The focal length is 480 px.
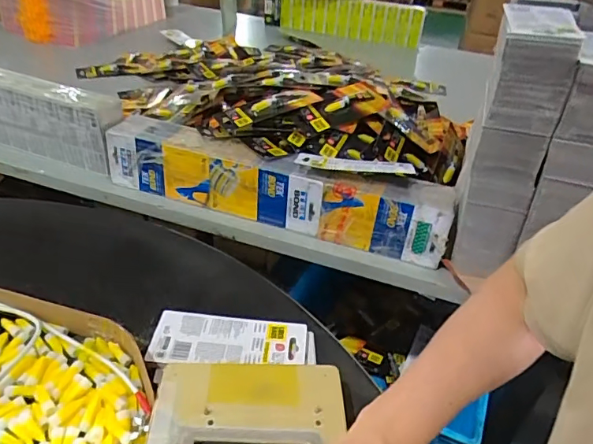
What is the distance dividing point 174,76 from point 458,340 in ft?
3.11

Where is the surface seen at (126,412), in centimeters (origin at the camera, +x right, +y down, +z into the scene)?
(-15.0, 16.8, 42.2)

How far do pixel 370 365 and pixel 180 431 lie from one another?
0.53 meters

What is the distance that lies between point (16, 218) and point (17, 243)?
0.196ft

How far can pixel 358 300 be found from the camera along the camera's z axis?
93.7cm

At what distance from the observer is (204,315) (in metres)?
0.52

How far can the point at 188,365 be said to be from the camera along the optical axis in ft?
1.45

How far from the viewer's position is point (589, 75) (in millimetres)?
466

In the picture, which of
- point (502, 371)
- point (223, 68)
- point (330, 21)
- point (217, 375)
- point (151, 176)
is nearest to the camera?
point (502, 371)

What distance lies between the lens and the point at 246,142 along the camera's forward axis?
70.2cm

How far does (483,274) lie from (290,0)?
1441 millimetres

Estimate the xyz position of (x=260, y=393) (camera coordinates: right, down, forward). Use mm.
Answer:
(-32, 153, 427)

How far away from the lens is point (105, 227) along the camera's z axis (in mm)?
667

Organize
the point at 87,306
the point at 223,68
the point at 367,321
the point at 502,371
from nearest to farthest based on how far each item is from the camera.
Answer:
the point at 502,371 < the point at 87,306 < the point at 367,321 < the point at 223,68

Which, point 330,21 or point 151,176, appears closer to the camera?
point 151,176

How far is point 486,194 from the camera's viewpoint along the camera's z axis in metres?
0.57

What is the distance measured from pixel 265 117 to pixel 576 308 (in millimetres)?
513

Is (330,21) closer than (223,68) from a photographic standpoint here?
No

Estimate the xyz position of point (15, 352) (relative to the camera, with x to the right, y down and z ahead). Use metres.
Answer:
(-0.279, 0.129, 0.475)

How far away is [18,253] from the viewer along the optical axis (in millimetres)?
605

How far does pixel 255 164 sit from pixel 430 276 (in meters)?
0.28

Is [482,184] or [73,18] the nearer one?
[482,184]

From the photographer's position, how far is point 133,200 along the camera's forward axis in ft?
2.37
